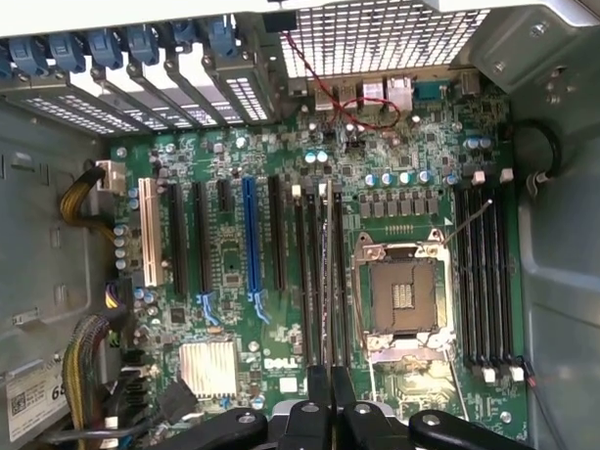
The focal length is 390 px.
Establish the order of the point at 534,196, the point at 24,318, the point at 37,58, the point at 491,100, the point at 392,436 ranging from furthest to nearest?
the point at 491,100 > the point at 534,196 > the point at 24,318 > the point at 37,58 > the point at 392,436

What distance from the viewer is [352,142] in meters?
0.30

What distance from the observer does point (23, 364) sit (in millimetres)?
224

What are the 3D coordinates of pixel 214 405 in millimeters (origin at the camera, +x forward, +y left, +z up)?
(310, 70, -148)

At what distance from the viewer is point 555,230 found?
258 millimetres

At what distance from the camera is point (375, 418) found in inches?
4.01

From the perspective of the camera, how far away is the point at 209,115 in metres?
0.28

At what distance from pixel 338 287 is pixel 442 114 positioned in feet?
0.52

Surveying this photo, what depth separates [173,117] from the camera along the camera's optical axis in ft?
0.93

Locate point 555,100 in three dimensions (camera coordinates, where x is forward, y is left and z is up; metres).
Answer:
(0.242, -0.160, 0.078)

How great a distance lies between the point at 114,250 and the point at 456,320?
28.5cm

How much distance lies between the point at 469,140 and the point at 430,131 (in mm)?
30

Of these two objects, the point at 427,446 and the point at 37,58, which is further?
the point at 37,58

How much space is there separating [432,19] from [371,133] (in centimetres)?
11.0

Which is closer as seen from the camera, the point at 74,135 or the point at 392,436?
the point at 392,436

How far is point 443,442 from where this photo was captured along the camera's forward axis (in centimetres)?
9.1

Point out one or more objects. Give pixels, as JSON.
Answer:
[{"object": "ram", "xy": [324, 277]}]

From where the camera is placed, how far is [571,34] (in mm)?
173
